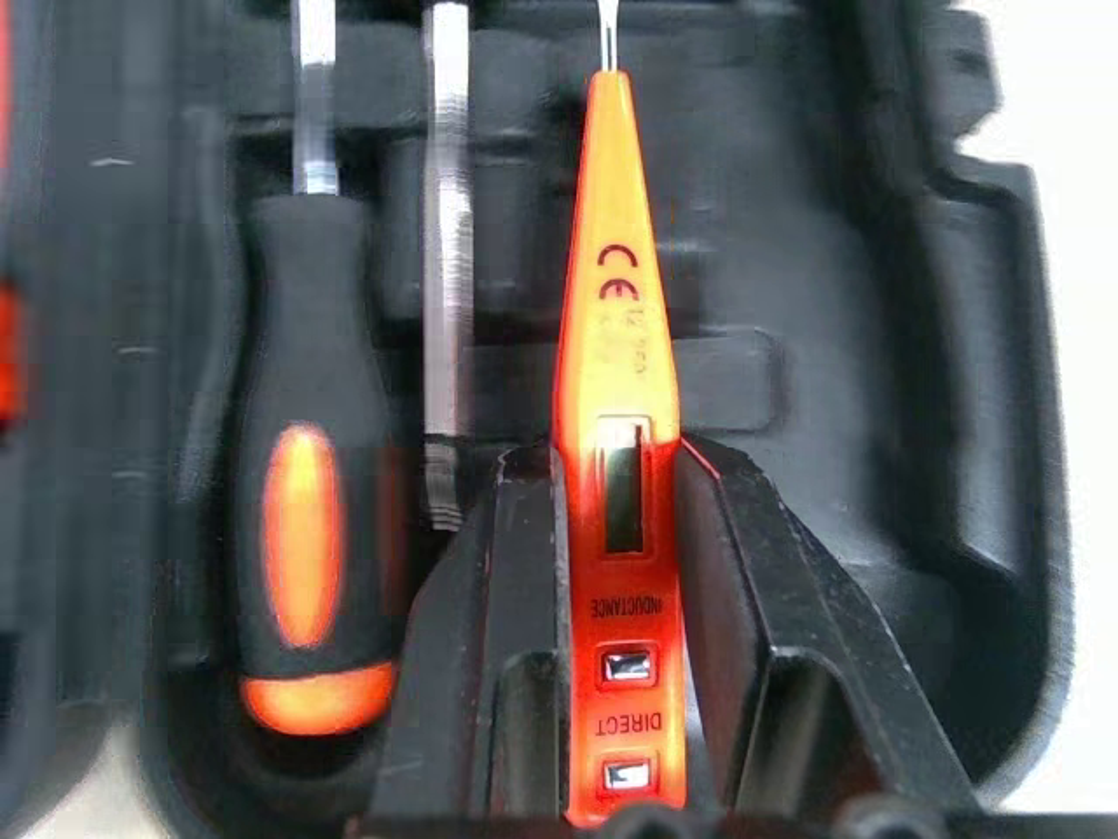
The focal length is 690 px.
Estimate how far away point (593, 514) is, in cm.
8.9
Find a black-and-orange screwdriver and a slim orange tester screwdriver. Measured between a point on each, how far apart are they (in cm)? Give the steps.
Black-and-orange screwdriver: at (306, 526), depth ≈ 9.7 cm
Slim orange tester screwdriver: at (607, 367), depth ≈ 9.1 cm
Difference across the image ≈ 4.7 cm
Depth difference = 9.7 − 9.1 = 0.6 cm
Total distance = √(difference across the image² + depth difference²) = √(4.7² + 0.6²) = 4.7 cm
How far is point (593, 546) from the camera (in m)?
0.09
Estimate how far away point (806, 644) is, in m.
0.06
